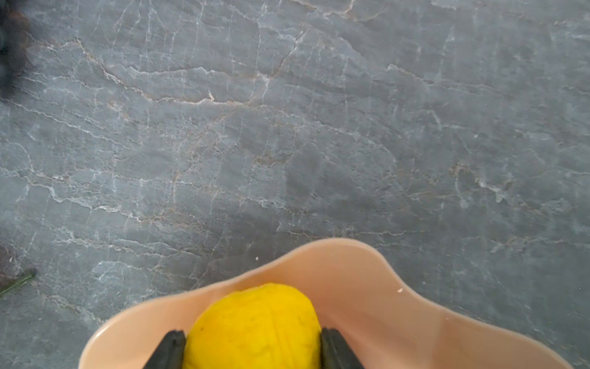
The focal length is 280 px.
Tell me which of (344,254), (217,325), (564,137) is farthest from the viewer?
(564,137)

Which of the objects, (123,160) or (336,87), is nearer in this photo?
(123,160)

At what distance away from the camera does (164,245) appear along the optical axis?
0.166 m

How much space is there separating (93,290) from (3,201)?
0.265 ft

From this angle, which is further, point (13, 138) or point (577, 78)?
point (577, 78)

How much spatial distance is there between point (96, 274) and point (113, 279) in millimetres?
11

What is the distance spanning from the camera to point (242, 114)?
0.617 ft

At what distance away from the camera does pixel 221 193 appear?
0.177 meters

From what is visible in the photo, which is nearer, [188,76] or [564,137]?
[188,76]

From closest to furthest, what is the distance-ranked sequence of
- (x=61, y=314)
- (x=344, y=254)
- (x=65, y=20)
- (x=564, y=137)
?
1. (x=344, y=254)
2. (x=61, y=314)
3. (x=65, y=20)
4. (x=564, y=137)

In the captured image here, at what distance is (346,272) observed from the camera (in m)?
0.127

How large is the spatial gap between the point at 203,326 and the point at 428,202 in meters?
0.167

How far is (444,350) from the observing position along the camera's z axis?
0.142 m

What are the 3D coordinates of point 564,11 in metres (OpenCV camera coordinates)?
(0.198, -0.122, 0.247)

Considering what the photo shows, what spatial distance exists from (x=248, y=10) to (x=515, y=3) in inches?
7.95

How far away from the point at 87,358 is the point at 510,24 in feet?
1.066

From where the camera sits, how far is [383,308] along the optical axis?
0.140 metres

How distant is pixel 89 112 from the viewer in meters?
0.168

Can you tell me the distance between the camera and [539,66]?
0.772ft

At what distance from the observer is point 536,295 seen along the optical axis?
20.6 centimetres

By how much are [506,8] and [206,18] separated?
225 mm

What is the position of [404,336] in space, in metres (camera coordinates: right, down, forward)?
(0.052, 0.069, 0.146)

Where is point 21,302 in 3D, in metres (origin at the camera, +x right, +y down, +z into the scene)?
(-0.166, 0.068, 0.144)
